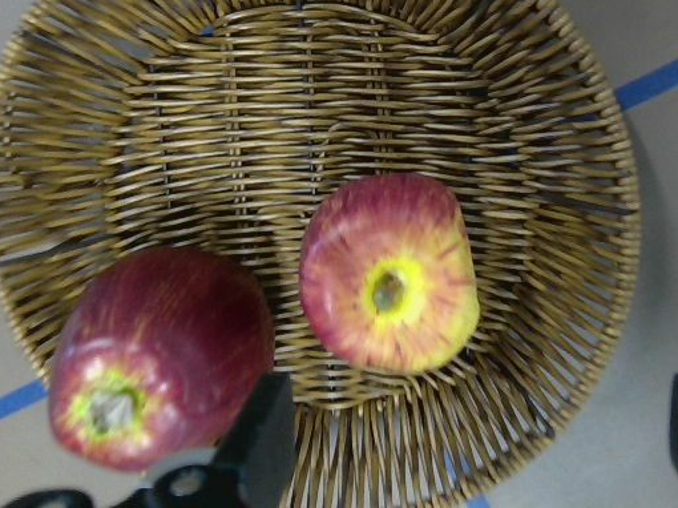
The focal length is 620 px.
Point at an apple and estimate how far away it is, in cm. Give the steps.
Position in the image: (384, 271)
Edge pixels: (374, 175), (397, 372)
Size in the image = sqrt((397 - 374)^2 + (372 - 175)^2) = 198 px
Actual size: about 7.3 cm
Depth = focal length * actual size / size in the image = 620 * 7.3 / 198 = 22.9 cm
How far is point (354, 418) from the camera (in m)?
0.297
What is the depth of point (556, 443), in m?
0.312
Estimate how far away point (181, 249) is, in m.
0.261
